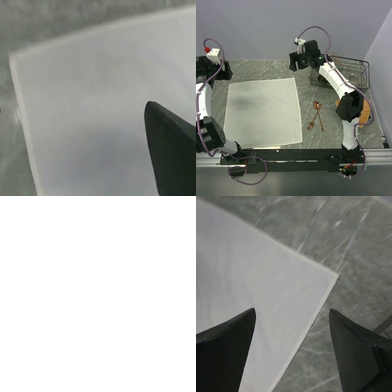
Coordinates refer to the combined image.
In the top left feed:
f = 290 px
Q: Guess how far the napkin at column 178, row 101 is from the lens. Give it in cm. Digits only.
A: 39.6
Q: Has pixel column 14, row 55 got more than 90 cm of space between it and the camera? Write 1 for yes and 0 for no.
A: 0
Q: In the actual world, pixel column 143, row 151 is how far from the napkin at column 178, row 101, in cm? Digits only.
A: 8.2
